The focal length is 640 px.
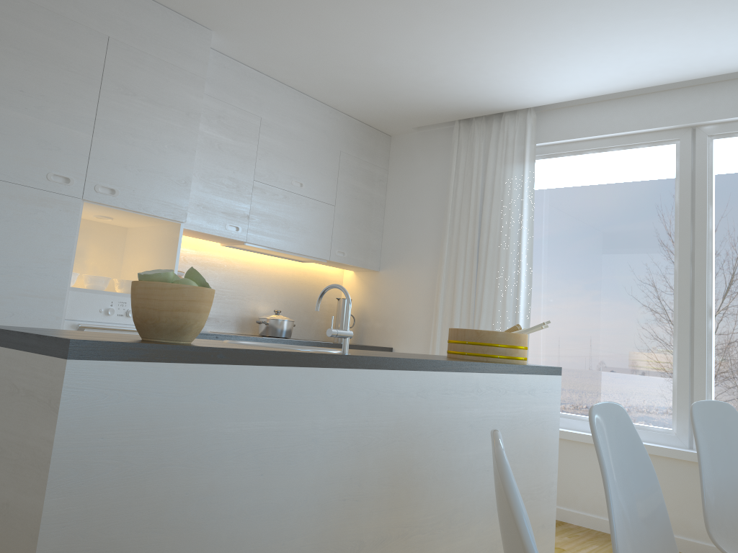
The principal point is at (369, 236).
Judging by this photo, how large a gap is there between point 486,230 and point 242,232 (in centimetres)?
171

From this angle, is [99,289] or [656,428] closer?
[99,289]

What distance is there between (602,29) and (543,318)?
193cm

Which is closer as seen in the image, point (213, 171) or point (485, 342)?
point (485, 342)

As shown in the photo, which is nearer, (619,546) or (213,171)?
(619,546)

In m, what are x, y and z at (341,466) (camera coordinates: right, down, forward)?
(-0.08, 0.67, 1.84)

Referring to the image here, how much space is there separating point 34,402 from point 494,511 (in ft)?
6.09

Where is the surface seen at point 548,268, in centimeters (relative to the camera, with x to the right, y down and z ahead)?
(123, 22, 439)

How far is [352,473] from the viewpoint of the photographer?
188 cm

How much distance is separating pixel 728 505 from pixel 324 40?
9.82 ft

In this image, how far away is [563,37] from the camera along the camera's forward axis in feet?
11.4

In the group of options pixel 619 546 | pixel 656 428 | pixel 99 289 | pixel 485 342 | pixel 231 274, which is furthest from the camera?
pixel 231 274

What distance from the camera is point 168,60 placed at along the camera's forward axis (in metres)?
3.51

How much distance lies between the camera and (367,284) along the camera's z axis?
17.3ft

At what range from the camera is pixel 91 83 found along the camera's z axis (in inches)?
125

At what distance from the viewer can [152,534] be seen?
1374 mm

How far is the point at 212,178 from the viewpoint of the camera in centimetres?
396

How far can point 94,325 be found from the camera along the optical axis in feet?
10.3

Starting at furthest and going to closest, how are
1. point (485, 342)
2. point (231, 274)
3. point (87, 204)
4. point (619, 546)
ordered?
point (231, 274) → point (87, 204) → point (485, 342) → point (619, 546)

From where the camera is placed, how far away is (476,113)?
15.4 ft

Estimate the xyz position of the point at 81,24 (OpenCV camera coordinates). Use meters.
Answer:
(-1.41, -1.05, 3.14)

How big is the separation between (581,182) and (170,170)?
8.78ft

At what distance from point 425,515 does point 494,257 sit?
254cm
